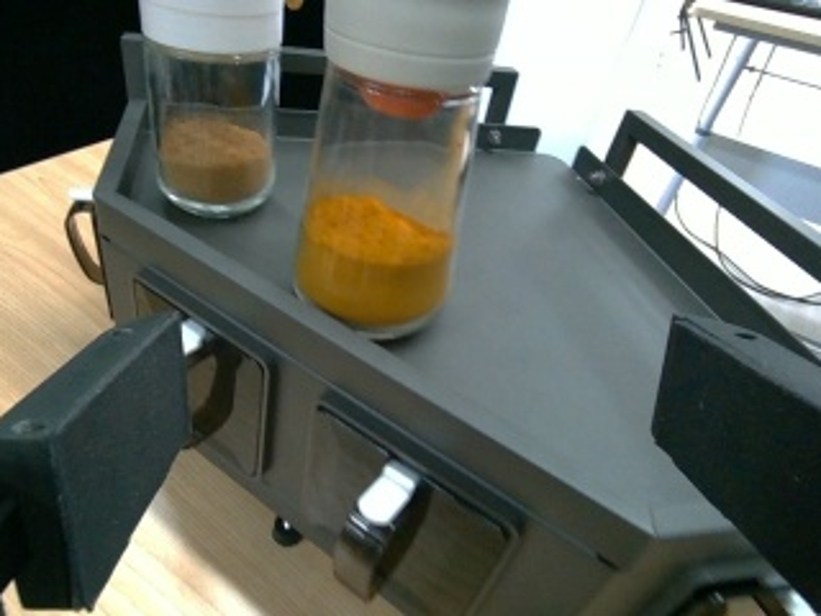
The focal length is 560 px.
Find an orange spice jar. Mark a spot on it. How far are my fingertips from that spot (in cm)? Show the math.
Where the fingertips would meet: pixel (414, 340), depth ≈ 11.2 cm
Orange spice jar: pixel (393, 165), depth ≈ 18.3 cm
Ahead = object depth - fingertip depth = 18.3 - 11.2 = 7.1 cm
Right of the fingertips ≈ -0.1 cm
Down from the fingertips ≈ -5.3 cm
Total distance = sqrt(ahead^2 + right^2 + down^2) = sqrt(7.1^2 + (-0.1)^2 + (-5.3)^2) = 8.9 cm
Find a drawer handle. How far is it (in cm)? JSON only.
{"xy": [373, 512], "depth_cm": 18.4}
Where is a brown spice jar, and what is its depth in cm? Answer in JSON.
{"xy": [214, 116], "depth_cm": 24.5}
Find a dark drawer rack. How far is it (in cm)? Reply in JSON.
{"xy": [599, 358], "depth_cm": 24.1}
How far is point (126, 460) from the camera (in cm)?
7.9
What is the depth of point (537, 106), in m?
1.63
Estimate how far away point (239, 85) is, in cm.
24.1
